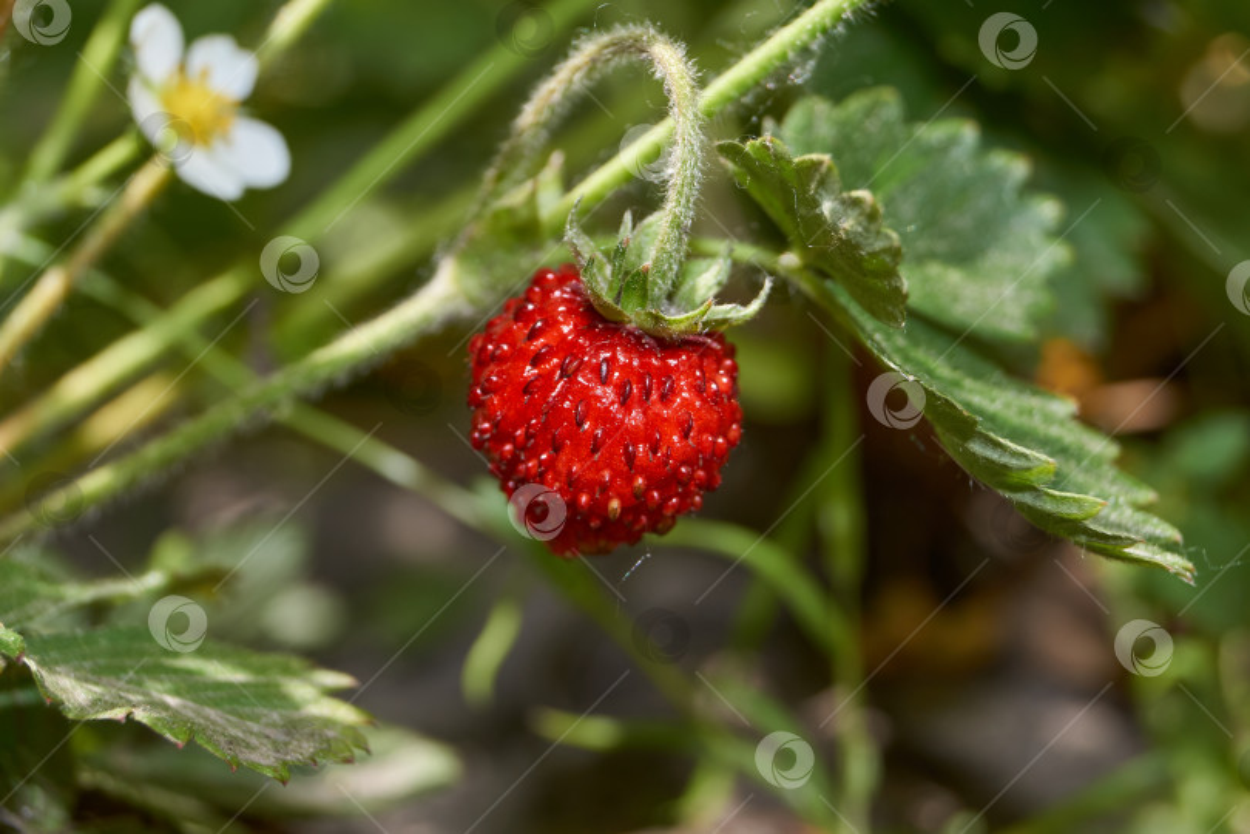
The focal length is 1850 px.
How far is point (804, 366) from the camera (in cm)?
15.3
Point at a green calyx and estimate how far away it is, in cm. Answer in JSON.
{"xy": [652, 291], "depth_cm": 8.7}
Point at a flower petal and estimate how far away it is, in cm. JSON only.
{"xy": [255, 153], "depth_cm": 11.4}
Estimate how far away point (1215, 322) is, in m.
0.147
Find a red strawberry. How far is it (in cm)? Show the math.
Pixel: (599, 416)
Endpoints: (482, 332), (707, 490)
Span in pixels = √((707 − 482)² + (490 − 332)²) = 275 px
Real span ≈ 1.3 cm
Distance = focal length × real span / span in pixels = 1850 × 1.3 / 275 = 8.7 cm
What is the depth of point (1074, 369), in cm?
15.2
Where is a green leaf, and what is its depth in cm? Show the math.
Pixel: (1019, 440)
Endpoints: (806, 283), (1192, 579)
Span in pixels = √((1192 − 806)² + (579 − 283)²) = 486 px
Real span ≈ 2.5 cm
Distance = focal length × real span / span in pixels = 1850 × 2.5 / 486 = 9.5 cm
